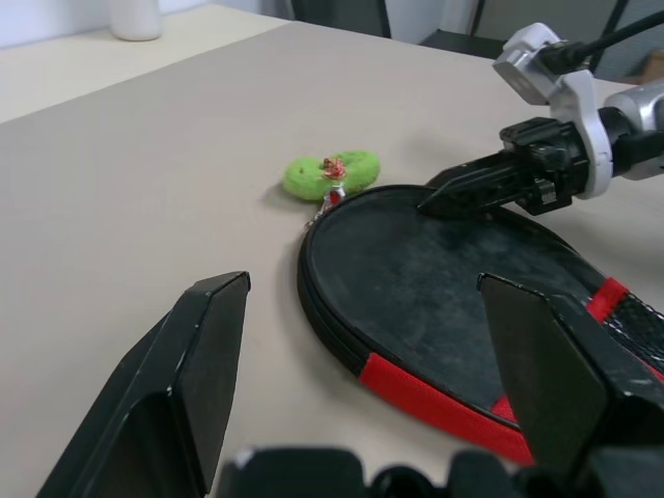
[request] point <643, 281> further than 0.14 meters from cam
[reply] yes
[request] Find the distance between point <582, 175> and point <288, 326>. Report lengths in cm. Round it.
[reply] about 20 centimeters
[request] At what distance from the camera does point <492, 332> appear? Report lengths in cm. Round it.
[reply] about 10 centimeters
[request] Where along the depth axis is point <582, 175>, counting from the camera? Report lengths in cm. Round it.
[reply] about 25 centimeters
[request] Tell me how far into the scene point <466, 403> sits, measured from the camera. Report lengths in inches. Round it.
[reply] about 7 inches
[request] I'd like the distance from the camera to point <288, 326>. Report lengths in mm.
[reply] about 224 millimeters
